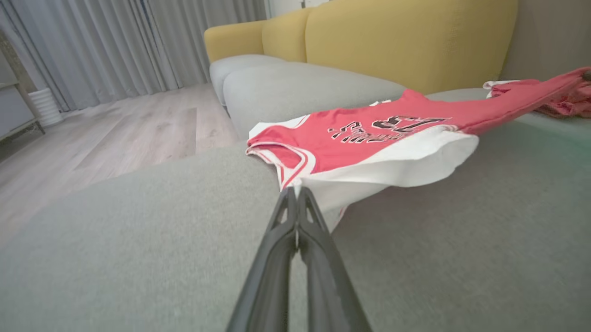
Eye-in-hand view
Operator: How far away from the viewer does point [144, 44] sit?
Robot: 281 centimetres
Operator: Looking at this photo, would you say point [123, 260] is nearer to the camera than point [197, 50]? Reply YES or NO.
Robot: YES
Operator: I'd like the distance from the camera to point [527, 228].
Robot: 19 centimetres
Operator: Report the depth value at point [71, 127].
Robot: 210 centimetres
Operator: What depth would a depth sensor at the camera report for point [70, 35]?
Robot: 251 centimetres
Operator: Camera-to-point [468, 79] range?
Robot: 71 centimetres
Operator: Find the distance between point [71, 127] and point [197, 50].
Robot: 179 centimetres
